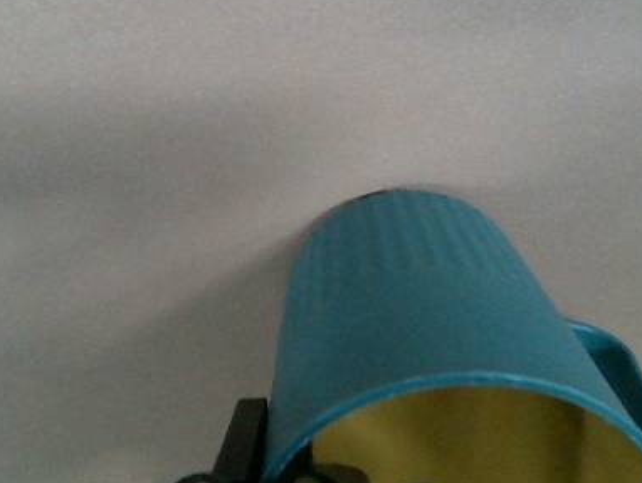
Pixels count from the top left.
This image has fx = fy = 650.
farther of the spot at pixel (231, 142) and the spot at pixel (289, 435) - The spot at pixel (231, 142).
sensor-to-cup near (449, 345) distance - 4.9in.
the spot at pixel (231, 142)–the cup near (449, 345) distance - 3.7in.
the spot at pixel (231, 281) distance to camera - 7.9in.
